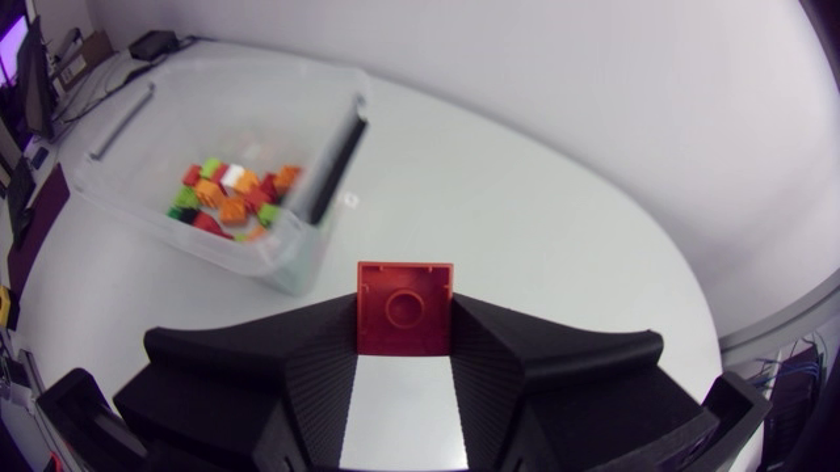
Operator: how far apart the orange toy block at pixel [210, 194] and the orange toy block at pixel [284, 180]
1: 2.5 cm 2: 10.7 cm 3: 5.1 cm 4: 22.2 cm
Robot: 2
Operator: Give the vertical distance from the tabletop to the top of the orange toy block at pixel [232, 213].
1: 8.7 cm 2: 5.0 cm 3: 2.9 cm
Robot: 3
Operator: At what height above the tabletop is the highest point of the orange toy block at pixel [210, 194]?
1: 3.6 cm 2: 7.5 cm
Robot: 1
